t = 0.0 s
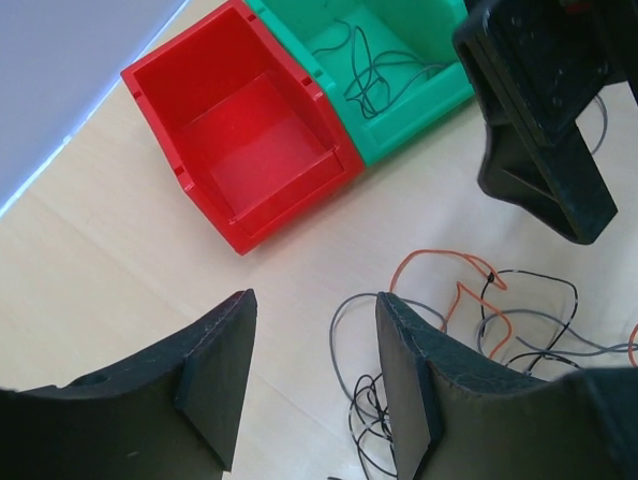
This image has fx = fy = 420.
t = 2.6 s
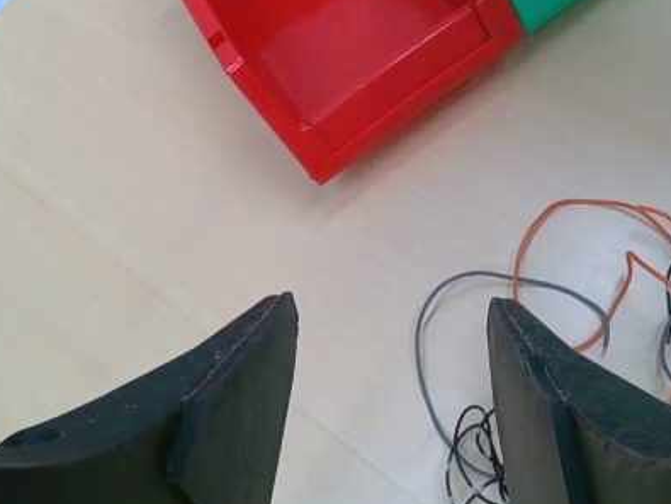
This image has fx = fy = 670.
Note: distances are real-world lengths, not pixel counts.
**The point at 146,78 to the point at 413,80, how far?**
Roughly 17.7 centimetres in a straight line.

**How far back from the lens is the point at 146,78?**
39.8 centimetres.

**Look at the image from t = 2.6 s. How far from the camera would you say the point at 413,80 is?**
About 29.8 centimetres.

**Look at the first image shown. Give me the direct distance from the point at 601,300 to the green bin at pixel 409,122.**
Around 18.7 centimetres, point to point.

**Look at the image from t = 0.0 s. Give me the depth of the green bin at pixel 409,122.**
About 32.6 centimetres from the camera.

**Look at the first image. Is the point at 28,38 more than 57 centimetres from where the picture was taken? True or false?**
false

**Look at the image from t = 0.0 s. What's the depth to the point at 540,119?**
I'd say 14.2 centimetres.

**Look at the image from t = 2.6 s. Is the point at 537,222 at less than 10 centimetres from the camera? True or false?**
false

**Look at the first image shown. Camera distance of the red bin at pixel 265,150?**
It's 38.7 centimetres away.

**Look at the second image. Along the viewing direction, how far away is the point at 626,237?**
It's roughly 28.4 centimetres from the lens.

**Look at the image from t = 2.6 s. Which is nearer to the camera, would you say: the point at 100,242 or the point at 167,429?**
The point at 167,429 is closest.

